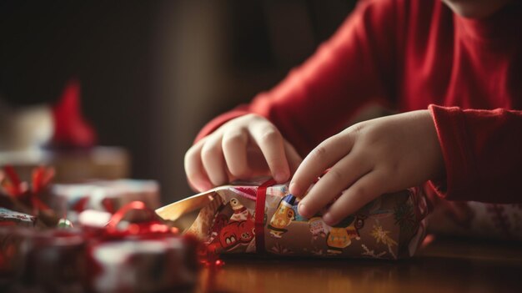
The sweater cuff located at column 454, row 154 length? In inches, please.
2.9 inches.
